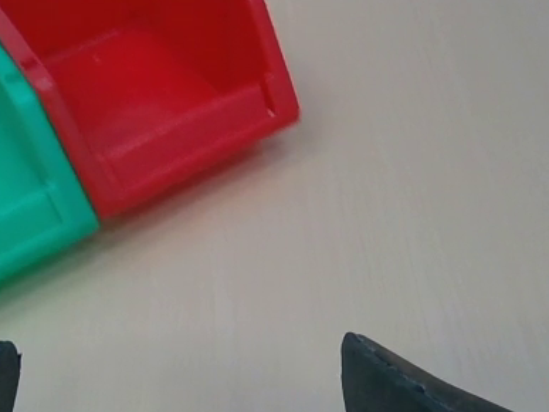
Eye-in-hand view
Question: Could you tell me how far to the left or right the red bin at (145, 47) is from the fingers? Tell me briefly.
Answer: Approximately 28 mm to the left.

Question: I'd like the distance from the camera to the red bin. Answer in a sentence.
Answer: It's about 370 mm away.

